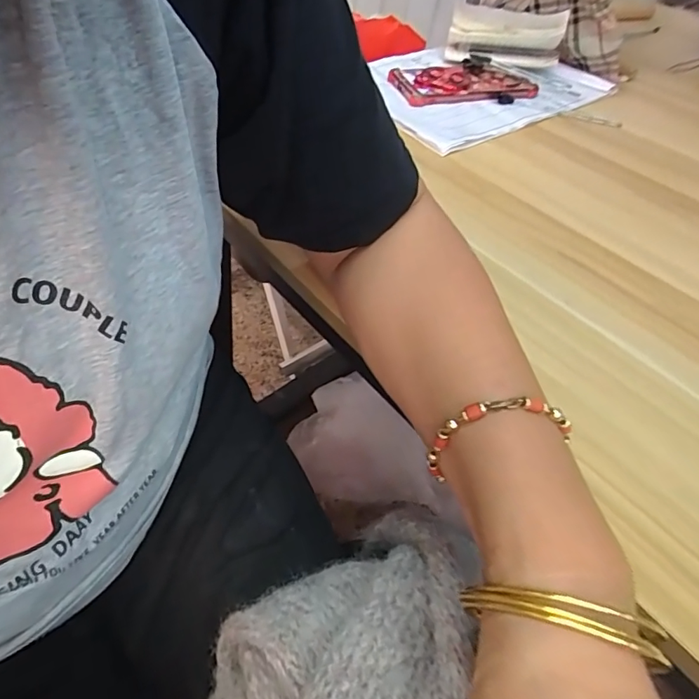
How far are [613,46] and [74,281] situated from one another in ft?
2.208

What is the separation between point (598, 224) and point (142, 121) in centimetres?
39.2

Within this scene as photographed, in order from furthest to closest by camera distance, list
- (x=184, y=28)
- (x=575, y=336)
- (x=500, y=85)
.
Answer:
1. (x=500, y=85)
2. (x=575, y=336)
3. (x=184, y=28)

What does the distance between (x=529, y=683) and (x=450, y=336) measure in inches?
4.97

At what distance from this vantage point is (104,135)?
0.513ft

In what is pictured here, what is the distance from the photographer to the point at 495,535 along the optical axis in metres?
0.193

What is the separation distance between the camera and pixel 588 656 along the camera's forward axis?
0.169 m

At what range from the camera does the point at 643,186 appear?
18.59 inches

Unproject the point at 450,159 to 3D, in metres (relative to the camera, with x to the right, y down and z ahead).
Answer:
(0.097, -0.190, 0.468)

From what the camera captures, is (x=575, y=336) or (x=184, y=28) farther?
(x=575, y=336)

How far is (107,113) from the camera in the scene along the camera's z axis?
15.3cm

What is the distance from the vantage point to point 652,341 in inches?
14.01

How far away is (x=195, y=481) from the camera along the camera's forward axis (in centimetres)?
32.2

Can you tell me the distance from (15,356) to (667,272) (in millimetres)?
438

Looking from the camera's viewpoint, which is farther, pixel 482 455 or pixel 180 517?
pixel 180 517

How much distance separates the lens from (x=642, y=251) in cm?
41.3

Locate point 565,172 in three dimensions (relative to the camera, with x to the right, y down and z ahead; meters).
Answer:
(0.205, -0.174, 0.474)

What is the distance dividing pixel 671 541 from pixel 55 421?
0.959 ft

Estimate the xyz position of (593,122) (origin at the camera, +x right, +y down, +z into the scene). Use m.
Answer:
(0.266, -0.255, 0.540)

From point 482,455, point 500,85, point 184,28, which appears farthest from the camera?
point 500,85

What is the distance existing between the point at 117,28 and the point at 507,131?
1.505ft

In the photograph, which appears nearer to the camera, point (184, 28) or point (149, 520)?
point (184, 28)

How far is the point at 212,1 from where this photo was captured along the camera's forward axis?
16.0 centimetres
